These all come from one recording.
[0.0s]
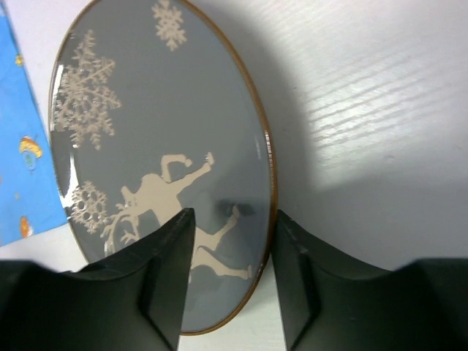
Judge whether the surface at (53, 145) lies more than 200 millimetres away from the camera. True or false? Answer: True.
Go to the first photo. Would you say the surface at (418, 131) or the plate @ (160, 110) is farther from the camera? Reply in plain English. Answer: Farther: the plate @ (160, 110)
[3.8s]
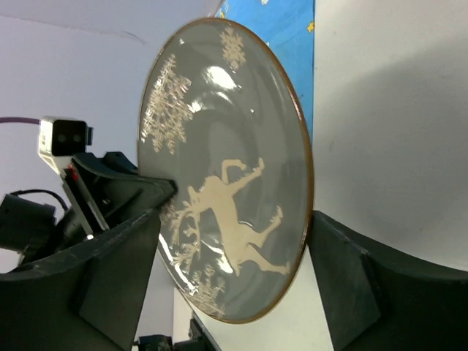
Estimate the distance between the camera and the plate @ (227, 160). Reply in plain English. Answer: Looks like 199 millimetres.
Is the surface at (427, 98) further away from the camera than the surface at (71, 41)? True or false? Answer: False.
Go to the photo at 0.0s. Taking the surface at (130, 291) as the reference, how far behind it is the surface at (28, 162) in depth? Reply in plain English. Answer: Depth difference is 270 millimetres.
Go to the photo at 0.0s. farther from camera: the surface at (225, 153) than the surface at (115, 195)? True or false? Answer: False.
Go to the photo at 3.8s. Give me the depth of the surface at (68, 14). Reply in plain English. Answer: 709 millimetres from the camera.
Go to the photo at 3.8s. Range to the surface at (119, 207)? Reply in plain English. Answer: Around 280 millimetres.
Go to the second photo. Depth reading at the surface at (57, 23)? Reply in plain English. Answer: 749 millimetres or so.
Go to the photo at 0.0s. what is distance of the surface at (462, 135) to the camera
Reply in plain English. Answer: I'd say 99 millimetres.
